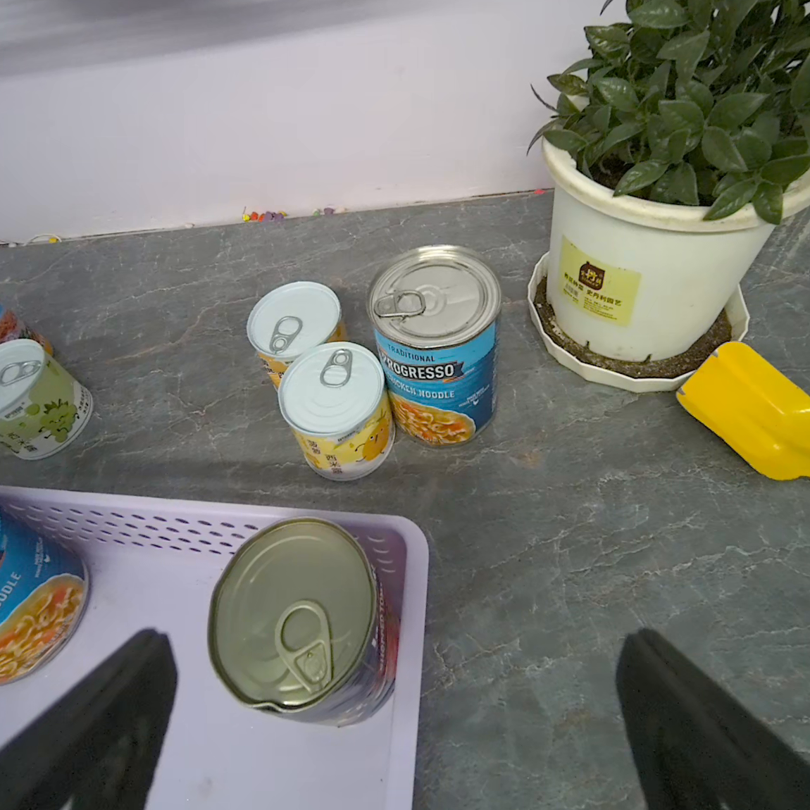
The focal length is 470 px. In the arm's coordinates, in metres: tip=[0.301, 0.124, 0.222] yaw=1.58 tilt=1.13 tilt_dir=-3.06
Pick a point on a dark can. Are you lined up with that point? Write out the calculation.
Dark can: at (305, 623)
Going straight down, the gripper lands at: (445, 739)
Error right in the picture ≈ -0.051 m
Error up in the picture ≈ 0.030 m
Picture right, in the arm's axes = (cos(yaw), sin(yaw)) = (cos(1.58), sin(1.58)) = (-0.009, 1.000)
Picture up, in the arm's axes = (-sin(yaw), cos(yaw)) = (-1.000, -0.009)
Move = error right · picture right + error up · picture up = -0.051 · (-0.009, 1.000) + 0.030 · (-1.000, -0.009) = (-0.030, -0.051) m
Target = tip + move = (0.301, 0.124) + (-0.030, -0.051) = (0.271, 0.073) m
Distance to move = √((-0.030)² + (-0.051)²) = 0.059 m
Lined up (within 0.02 m)? 0.059 ≥ 0.02, so no
